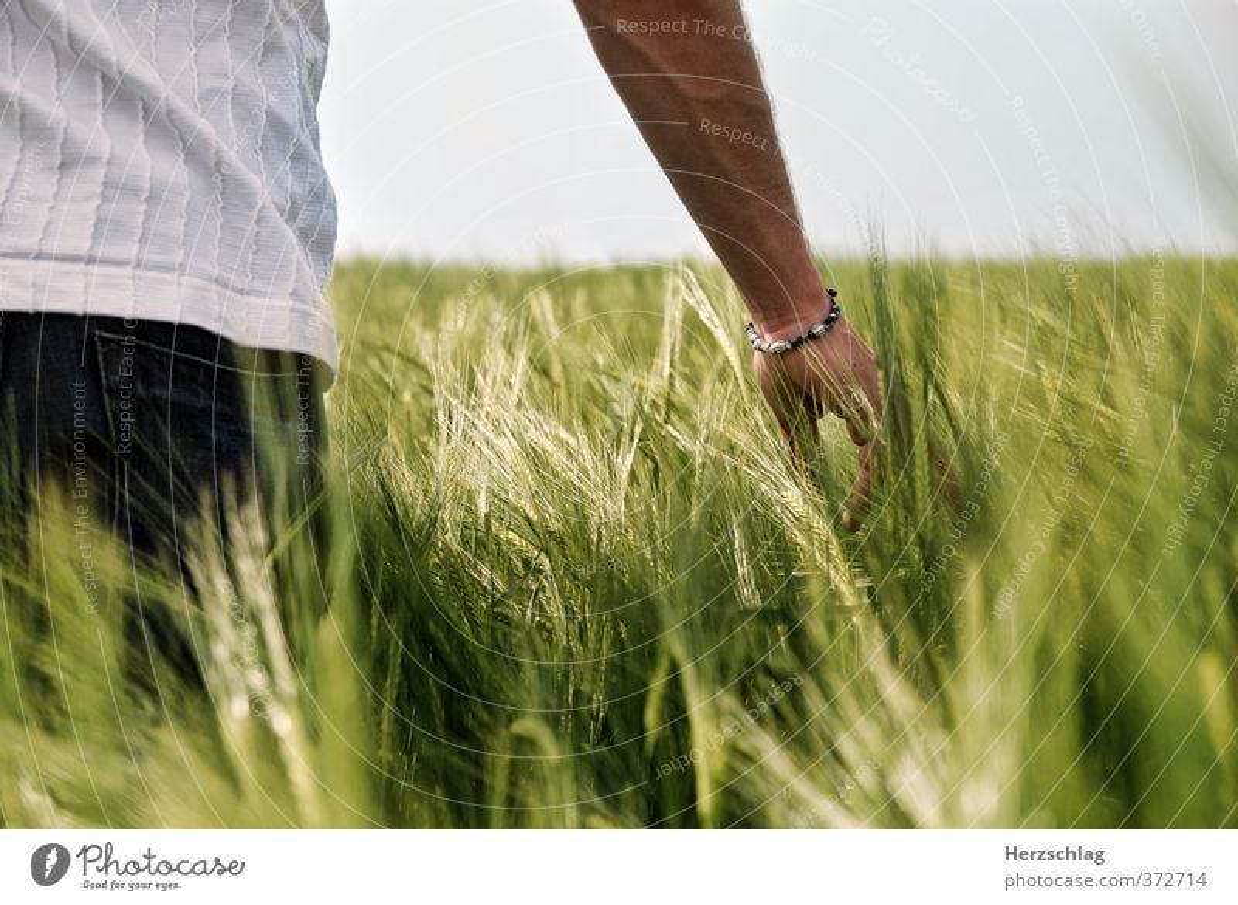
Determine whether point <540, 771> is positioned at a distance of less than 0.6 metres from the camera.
No.
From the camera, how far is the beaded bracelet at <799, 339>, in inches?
That's 57.2 inches.
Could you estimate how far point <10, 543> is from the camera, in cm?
I'd say 134.5 centimetres.
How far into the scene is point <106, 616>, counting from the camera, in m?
It's roughly 1.253 metres from the lens.
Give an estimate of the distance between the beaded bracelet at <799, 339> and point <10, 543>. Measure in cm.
That's roughly 56.0 centimetres.
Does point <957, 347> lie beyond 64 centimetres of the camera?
Yes.
